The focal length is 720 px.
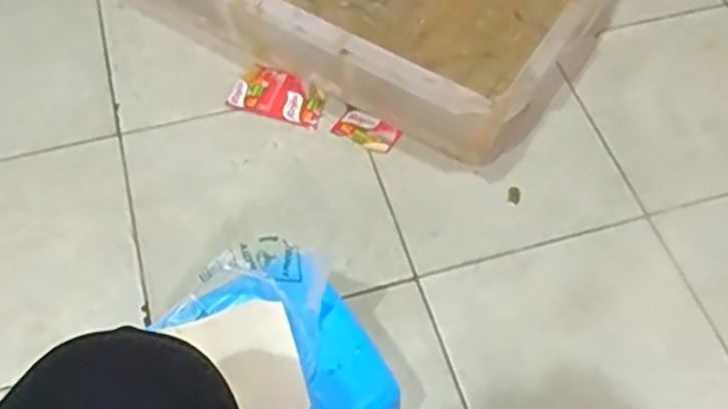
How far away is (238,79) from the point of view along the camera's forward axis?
38.72 inches

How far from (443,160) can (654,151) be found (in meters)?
0.282

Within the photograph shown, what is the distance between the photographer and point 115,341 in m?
0.369

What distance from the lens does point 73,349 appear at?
0.359m

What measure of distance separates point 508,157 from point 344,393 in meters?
0.446

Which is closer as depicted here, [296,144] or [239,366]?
[239,366]

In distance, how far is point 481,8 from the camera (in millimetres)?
1073

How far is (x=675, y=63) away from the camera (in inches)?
40.54

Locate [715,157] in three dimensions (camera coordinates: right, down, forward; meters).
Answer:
(0.464, -0.062, 0.953)

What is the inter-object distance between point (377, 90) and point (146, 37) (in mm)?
339

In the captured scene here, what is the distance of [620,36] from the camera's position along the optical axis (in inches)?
41.34

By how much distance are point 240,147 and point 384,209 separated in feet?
0.663

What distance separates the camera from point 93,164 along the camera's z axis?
0.908 metres

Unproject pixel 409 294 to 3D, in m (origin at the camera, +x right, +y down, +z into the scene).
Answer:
(0.052, 0.103, 0.830)

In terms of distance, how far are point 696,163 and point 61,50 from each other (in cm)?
87.4

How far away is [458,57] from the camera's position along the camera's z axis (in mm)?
1021

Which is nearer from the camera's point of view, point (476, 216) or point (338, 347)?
point (338, 347)

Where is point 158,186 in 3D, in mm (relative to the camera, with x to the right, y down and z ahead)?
(-252, -22, 889)

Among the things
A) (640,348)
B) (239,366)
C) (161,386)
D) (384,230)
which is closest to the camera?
(161,386)

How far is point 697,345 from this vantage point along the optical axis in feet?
2.602

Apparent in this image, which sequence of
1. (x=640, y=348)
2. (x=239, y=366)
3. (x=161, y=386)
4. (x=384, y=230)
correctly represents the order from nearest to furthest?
1. (x=161, y=386)
2. (x=239, y=366)
3. (x=640, y=348)
4. (x=384, y=230)

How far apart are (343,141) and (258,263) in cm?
33.6

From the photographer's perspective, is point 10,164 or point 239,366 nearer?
point 239,366
